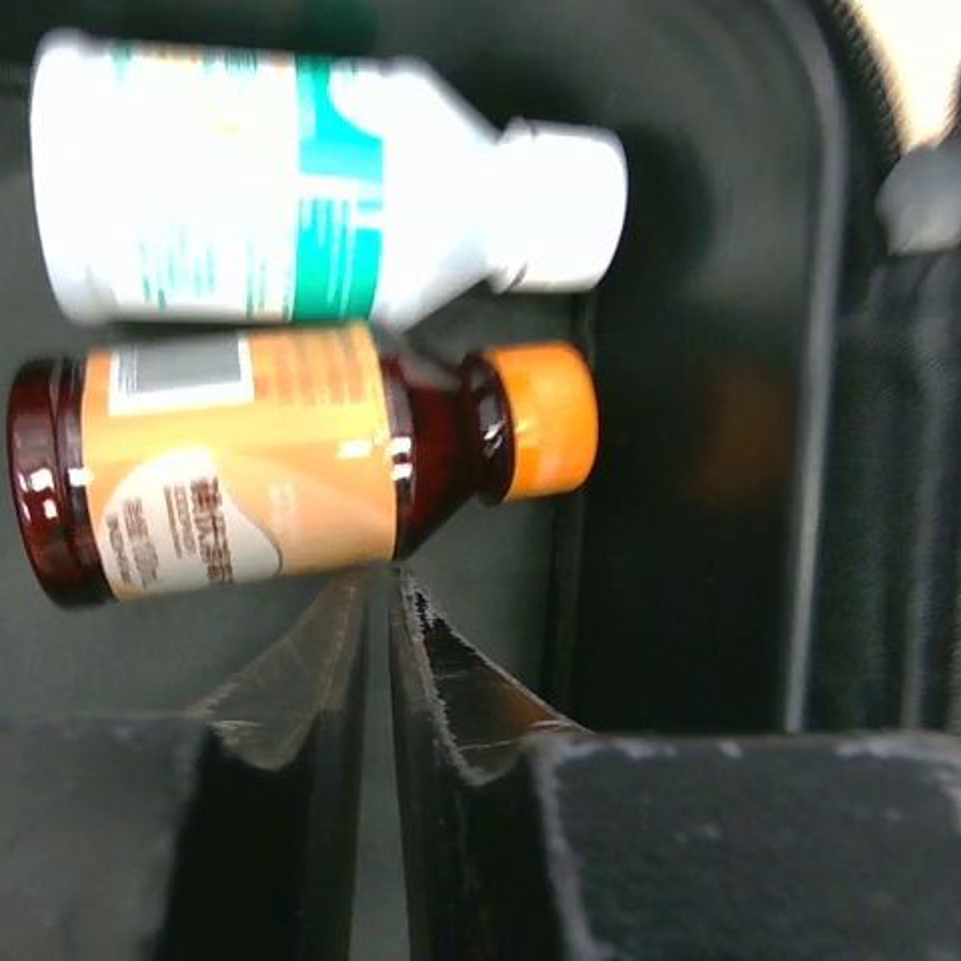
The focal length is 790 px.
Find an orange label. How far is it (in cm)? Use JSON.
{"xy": [235, 449], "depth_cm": 12.0}
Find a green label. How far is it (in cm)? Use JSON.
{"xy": [341, 159], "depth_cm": 12.2}
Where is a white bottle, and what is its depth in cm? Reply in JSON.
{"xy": [217, 185], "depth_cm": 12.0}
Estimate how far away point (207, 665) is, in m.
0.171
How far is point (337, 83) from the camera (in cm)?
12.3
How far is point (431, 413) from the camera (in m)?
0.130
